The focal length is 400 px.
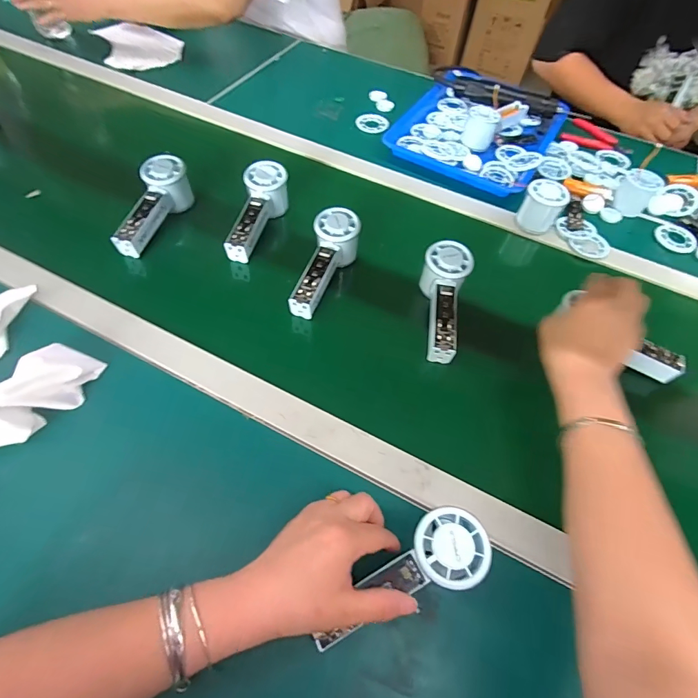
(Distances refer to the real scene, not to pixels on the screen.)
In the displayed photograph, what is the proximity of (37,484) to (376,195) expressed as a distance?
0.63 metres

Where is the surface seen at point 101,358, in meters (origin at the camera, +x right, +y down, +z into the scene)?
(-0.273, 0.010, 0.444)

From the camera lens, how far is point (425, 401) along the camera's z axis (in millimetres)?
580

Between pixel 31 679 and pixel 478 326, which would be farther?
pixel 478 326

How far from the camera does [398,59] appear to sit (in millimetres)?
2204

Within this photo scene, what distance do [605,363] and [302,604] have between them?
335mm

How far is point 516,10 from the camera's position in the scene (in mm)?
2153

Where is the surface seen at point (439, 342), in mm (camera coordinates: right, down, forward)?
(103, -8, 463)

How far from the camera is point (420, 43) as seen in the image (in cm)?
217.9

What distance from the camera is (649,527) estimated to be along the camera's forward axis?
0.28m

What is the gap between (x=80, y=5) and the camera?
754 millimetres

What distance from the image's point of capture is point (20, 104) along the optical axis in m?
1.08

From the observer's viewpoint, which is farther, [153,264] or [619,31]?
[619,31]

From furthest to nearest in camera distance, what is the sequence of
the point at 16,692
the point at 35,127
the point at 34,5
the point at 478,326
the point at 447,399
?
the point at 35,127, the point at 34,5, the point at 478,326, the point at 447,399, the point at 16,692

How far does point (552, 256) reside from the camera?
63.0cm

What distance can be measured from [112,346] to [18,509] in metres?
0.18

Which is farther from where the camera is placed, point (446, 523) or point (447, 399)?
point (447, 399)

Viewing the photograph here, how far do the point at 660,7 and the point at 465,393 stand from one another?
841 millimetres

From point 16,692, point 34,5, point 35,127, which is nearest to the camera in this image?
point 16,692

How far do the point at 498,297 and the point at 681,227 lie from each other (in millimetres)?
284

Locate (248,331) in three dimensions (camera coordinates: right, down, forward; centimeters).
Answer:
(-15.5, -2.7, 62.1)

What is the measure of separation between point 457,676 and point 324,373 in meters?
0.38

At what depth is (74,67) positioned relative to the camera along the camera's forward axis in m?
0.84
